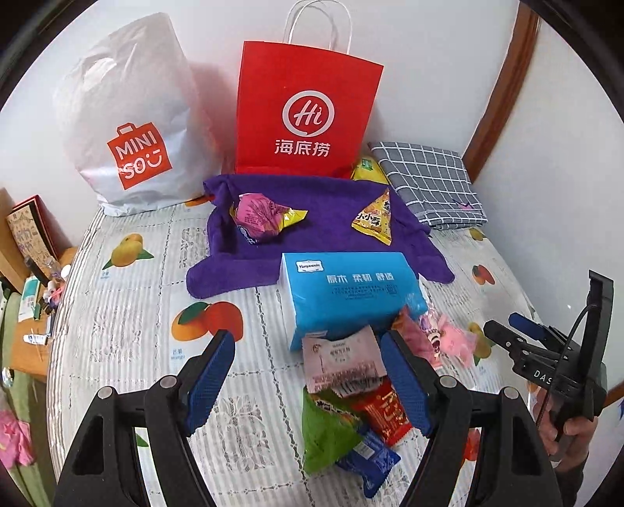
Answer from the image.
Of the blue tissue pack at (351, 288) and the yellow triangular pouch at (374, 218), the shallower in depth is the blue tissue pack.
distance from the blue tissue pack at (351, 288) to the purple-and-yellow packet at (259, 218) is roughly 13.7 cm
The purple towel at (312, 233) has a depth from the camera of 36.4 cm.
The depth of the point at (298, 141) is 36.2 cm.
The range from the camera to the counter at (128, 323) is 21.8 cm.
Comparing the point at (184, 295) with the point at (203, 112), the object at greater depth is the point at (203, 112).
